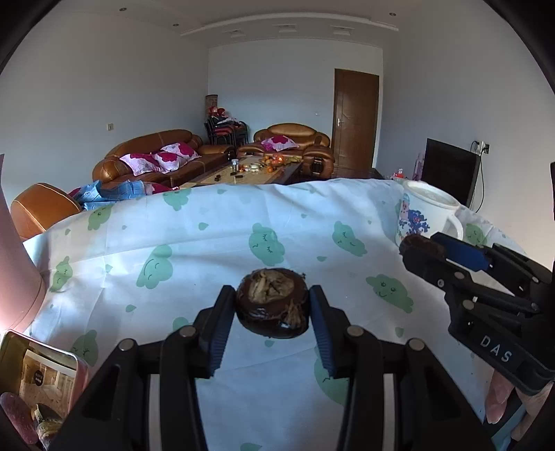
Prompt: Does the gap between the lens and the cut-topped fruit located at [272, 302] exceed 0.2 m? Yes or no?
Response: no

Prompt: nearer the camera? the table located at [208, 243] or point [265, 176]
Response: table located at [208, 243]

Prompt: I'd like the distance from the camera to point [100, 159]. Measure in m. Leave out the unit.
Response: 1.8

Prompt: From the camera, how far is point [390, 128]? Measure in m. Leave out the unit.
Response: 3.0

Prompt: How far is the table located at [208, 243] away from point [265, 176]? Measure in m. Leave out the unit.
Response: 1.5

